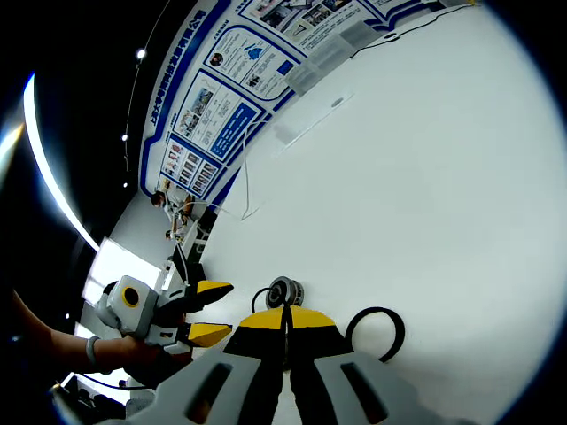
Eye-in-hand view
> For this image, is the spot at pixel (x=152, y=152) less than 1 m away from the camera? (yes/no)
No.
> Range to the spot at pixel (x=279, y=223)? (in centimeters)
30 cm.
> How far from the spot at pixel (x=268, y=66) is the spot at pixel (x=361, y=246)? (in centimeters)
217 cm.
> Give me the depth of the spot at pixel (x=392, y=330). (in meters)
0.09 m.
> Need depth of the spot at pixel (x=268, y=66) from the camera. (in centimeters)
153 cm.
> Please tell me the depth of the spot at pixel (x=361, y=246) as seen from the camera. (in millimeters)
156 mm.
